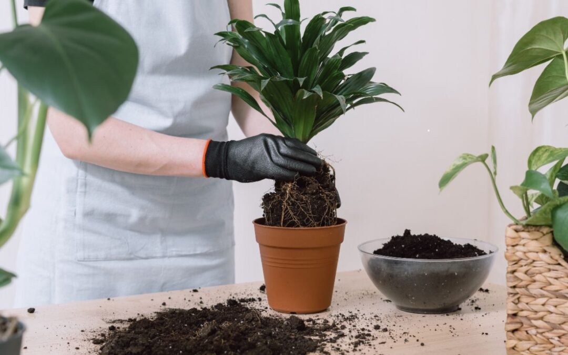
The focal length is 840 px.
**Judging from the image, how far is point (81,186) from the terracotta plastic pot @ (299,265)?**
That's roughly 0.48 m.

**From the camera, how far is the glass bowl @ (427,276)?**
Depth: 1.20 m.

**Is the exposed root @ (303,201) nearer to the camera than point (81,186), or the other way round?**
The closer one is the exposed root @ (303,201).

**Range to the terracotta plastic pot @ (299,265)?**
1.24 m.

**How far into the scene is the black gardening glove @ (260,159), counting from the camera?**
The depth is 1.32 m.

